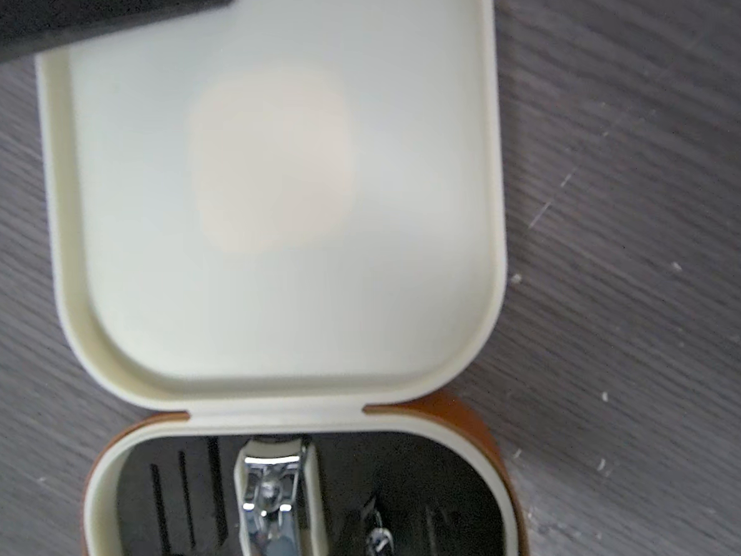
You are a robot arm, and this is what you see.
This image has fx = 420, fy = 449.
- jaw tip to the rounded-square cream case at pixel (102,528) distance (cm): 7.4
